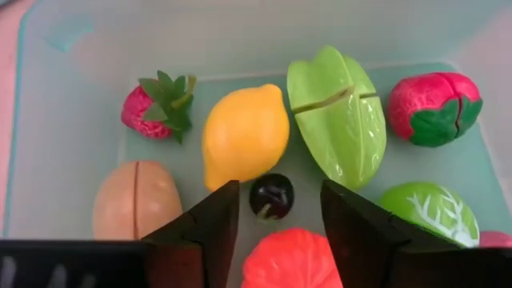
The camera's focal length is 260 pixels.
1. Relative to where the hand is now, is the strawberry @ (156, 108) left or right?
left
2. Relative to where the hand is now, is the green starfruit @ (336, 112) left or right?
right
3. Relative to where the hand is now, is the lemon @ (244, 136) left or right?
left
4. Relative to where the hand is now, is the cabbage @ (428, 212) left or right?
right
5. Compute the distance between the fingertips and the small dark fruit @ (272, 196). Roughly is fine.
1 in
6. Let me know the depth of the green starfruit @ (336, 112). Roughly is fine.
5 in
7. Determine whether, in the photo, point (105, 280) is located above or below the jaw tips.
below
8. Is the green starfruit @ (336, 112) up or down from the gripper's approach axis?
up
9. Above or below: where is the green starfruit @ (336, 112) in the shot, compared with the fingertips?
above
